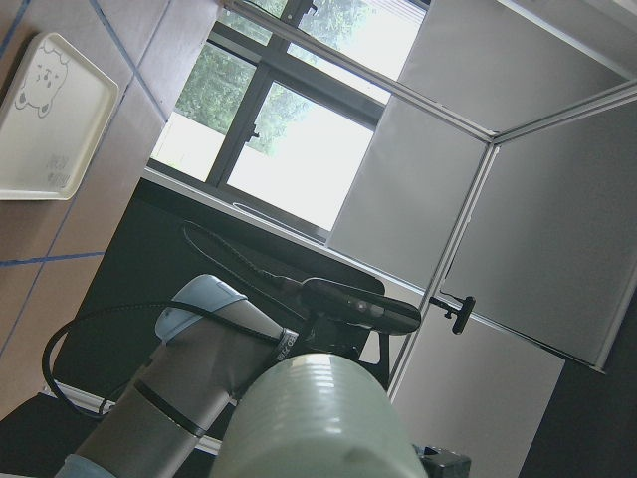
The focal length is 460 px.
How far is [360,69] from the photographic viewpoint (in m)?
1.341

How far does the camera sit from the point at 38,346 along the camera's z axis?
1047mm

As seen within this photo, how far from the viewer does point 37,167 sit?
67.6 cm

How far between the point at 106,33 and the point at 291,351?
1.935ft

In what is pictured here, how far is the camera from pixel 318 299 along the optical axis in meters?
0.372

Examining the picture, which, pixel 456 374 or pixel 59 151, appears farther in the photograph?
pixel 456 374

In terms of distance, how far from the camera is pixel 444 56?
2481mm

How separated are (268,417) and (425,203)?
2350mm

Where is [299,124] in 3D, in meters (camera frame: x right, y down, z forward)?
(-0.114, -0.668, 2.649)

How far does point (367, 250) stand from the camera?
2.451 meters

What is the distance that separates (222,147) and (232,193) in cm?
26.3

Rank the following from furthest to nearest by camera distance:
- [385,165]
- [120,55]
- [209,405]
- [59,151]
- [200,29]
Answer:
[385,165]
[200,29]
[120,55]
[59,151]
[209,405]

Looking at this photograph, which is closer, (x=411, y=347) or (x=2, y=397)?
(x=2, y=397)

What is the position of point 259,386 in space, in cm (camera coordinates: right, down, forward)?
(-3.5, 8.4, 26.9)

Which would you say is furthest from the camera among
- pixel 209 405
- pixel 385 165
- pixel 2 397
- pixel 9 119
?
pixel 385 165

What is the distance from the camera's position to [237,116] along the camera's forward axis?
260.5 centimetres

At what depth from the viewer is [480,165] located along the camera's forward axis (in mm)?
1418

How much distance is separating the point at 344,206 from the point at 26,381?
1.660 meters

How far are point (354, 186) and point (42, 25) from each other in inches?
76.98

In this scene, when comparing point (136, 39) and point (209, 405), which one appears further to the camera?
point (136, 39)

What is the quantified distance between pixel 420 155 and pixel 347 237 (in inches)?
22.87

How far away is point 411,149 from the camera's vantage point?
244.9 cm

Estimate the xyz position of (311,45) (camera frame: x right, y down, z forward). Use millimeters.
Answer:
(-23, -559, 1317)
